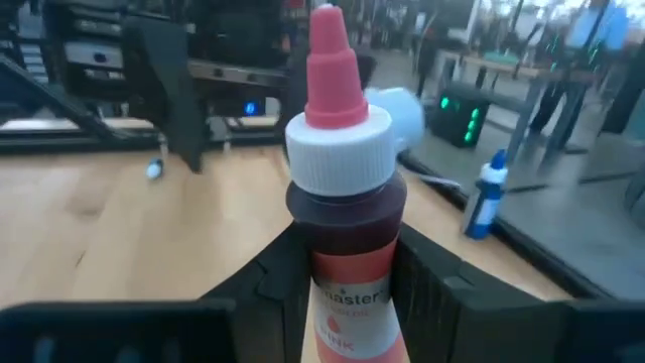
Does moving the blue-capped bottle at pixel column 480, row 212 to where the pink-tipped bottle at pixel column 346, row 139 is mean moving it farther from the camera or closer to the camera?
closer
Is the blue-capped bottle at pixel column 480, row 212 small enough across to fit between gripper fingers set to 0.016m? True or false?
False
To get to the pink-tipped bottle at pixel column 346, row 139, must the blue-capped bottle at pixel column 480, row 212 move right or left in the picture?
left
